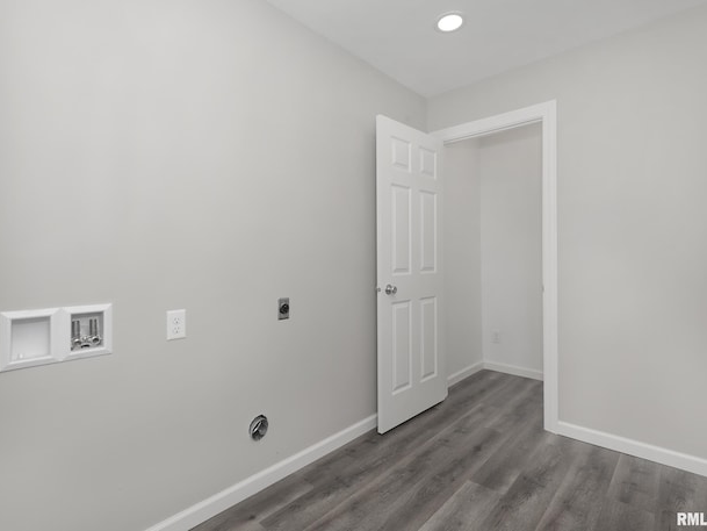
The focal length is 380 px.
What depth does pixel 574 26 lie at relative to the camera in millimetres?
2228

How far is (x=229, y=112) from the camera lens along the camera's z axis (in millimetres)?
1859

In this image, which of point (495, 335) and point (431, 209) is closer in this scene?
point (431, 209)

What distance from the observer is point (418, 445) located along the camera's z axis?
2407 millimetres

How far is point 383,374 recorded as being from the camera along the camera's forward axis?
253 centimetres

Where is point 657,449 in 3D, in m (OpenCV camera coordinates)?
(1.78, 1.07, 2.17)

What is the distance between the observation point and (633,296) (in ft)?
7.40

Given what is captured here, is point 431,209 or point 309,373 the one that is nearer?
point 309,373

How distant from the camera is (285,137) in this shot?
6.92 feet

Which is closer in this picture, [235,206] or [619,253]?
[235,206]

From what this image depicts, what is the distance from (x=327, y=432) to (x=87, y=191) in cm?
182

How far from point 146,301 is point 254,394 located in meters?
0.73

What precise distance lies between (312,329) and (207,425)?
29.7 inches

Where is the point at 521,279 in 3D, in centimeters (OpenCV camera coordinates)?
(169, 14, 374)

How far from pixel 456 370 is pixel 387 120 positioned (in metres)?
2.38

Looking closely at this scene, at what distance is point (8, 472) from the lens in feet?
4.16

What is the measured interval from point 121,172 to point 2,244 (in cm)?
46

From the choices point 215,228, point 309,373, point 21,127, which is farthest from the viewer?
point 309,373

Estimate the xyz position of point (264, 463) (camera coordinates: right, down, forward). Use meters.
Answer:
(-0.47, 1.05, 2.00)

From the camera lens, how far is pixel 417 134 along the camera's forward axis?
2779mm

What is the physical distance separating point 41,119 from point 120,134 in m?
0.24

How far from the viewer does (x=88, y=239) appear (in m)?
1.43

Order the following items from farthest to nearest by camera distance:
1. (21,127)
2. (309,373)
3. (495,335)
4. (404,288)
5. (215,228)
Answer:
(495,335) > (404,288) > (309,373) > (215,228) > (21,127)
